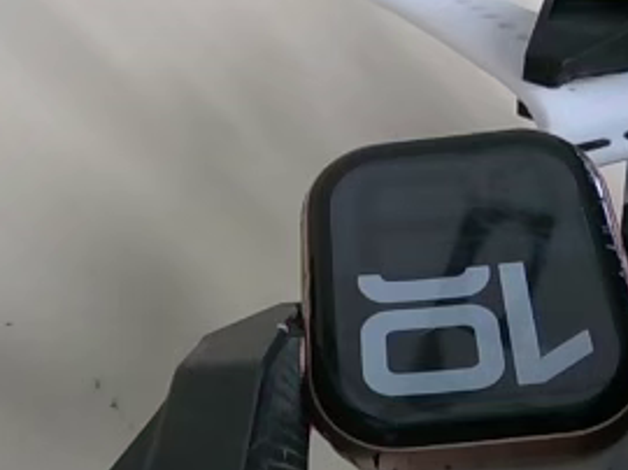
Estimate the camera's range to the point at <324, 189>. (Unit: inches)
4.1
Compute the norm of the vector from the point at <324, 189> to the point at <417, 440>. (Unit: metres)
0.032
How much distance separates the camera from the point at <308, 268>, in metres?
0.098
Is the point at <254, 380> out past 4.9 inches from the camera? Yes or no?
no
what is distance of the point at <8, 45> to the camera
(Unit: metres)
0.185
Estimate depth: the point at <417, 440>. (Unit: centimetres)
8.5
